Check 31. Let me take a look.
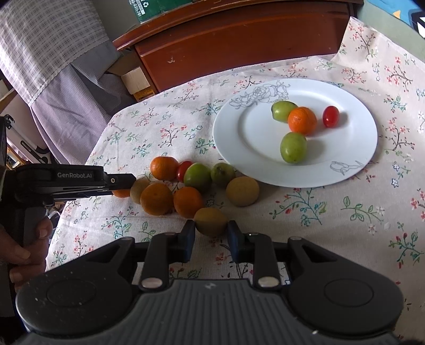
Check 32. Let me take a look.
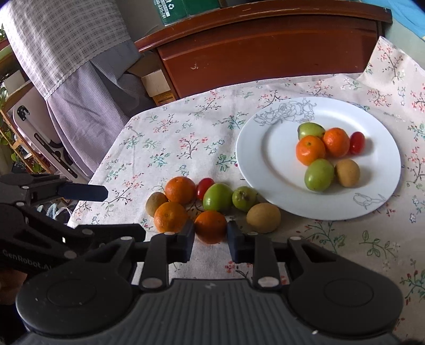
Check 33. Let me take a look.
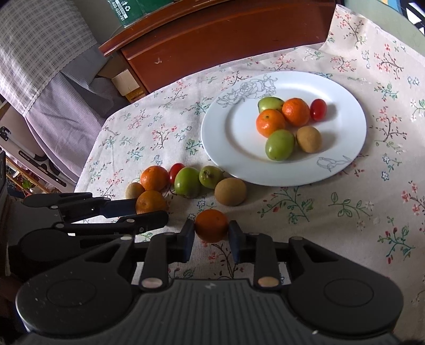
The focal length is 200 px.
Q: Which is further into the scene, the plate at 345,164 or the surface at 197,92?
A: The surface at 197,92
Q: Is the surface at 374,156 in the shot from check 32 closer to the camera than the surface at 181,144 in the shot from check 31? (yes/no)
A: Yes
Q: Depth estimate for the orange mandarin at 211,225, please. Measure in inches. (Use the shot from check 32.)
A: About 5.4 inches
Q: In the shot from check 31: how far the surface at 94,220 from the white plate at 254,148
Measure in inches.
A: About 9.1 inches
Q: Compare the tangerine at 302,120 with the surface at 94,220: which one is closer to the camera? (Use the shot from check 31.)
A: The tangerine at 302,120
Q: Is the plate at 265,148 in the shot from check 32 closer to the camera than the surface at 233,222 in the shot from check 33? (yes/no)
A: No
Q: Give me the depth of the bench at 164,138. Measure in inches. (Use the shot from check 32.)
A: About 13.2 inches
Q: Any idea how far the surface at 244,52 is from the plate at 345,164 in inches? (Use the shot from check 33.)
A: About 11.4 inches
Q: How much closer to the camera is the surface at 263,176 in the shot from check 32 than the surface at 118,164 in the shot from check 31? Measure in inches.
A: 4.0 inches
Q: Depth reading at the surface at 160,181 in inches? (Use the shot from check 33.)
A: About 8.8 inches
